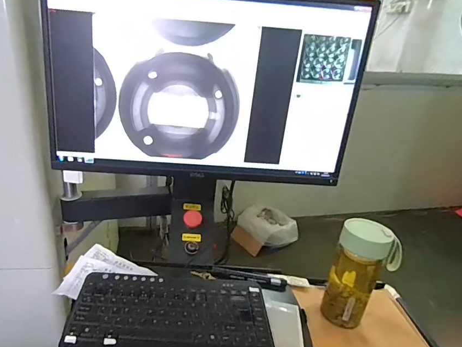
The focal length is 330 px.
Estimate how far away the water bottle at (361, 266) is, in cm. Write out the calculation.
Edge pixels: (376, 221), (346, 328)
True size ≈ 18.7 cm
Size in the image = √((376 - 346)² + (328 - 221)²) = 111 px
Depth = focal length × true size / size in the image = 330 × 18.7 / 111 = 55.6 cm
